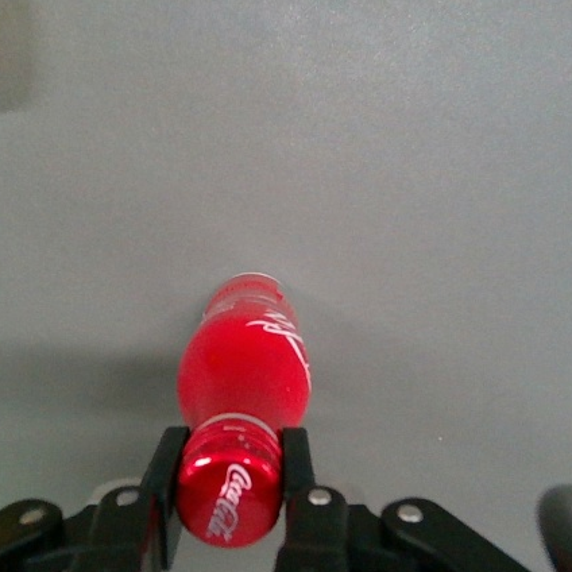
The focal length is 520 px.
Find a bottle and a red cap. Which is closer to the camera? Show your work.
Bottle: at (244, 385), depth: about 16.6 cm
Red cap: at (230, 479), depth: about 12.1 cm
Comparison: 12.1 < 16.6
Answer: red cap
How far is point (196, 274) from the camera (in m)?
0.299
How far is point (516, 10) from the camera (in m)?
0.280
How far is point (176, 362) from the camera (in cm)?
30.8
